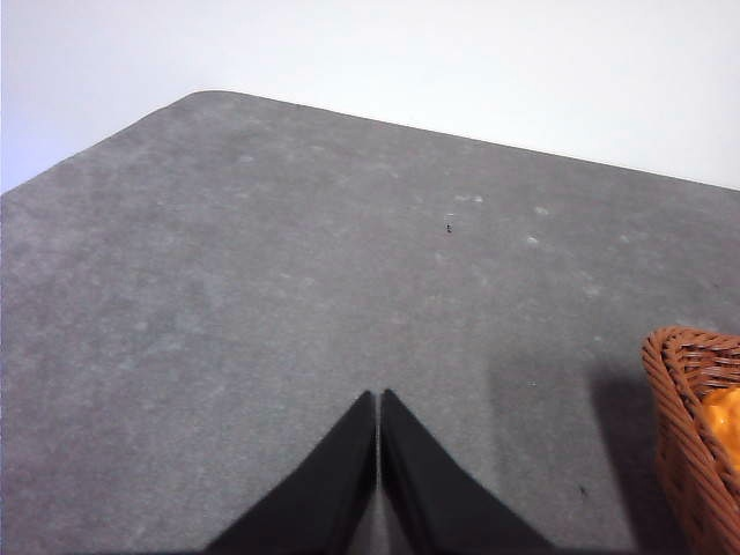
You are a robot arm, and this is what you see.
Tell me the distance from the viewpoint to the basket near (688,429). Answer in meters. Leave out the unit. 0.216
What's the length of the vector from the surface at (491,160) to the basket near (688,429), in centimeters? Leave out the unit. 50.3
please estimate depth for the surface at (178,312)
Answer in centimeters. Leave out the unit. 32.6
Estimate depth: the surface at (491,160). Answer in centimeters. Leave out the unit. 67.2
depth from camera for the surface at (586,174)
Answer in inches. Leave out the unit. 26.8
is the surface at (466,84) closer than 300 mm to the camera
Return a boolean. False
